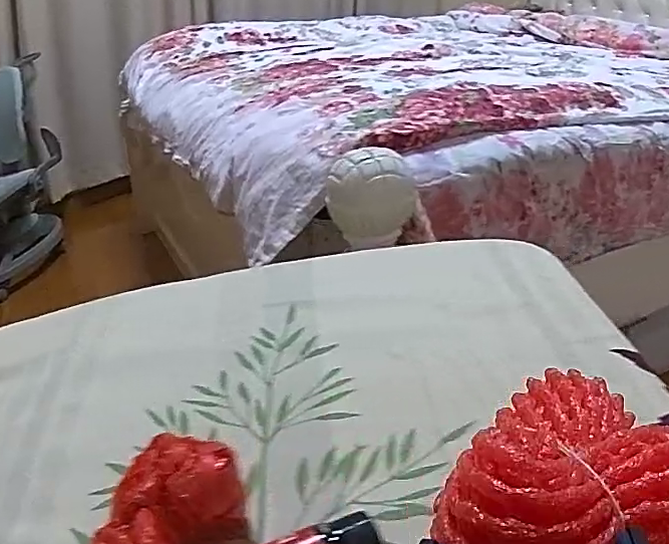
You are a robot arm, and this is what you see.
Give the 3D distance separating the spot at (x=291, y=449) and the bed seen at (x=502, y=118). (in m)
0.638 meters

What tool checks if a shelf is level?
A spirit level

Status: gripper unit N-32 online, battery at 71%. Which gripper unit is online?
The gripper unit online is N-32.

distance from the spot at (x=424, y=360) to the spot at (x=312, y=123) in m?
0.506 meters

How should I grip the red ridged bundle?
Gently, without snagging its strands

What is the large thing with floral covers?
It is a bed.

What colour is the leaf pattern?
Green

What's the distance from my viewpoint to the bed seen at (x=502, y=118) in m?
0.786 meters

